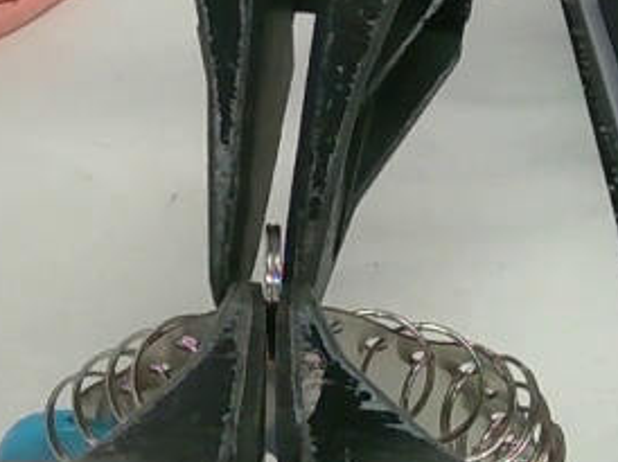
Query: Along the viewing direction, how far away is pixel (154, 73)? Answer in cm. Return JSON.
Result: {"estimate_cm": 50.9}
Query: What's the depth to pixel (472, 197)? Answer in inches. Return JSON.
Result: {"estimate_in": 16.2}
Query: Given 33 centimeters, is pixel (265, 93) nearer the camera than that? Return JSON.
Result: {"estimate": true}
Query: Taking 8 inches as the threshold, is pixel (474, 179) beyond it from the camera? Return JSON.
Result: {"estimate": true}
